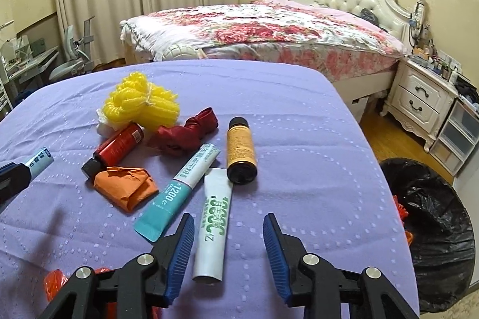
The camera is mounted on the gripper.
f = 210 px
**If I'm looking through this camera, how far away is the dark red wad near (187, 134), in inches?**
6.9

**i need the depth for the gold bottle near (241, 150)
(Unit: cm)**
16.4

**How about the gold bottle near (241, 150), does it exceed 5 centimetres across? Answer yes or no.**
no

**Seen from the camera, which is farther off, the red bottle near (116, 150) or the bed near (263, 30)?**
bed

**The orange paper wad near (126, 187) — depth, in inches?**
5.9

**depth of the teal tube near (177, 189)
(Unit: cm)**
15.5

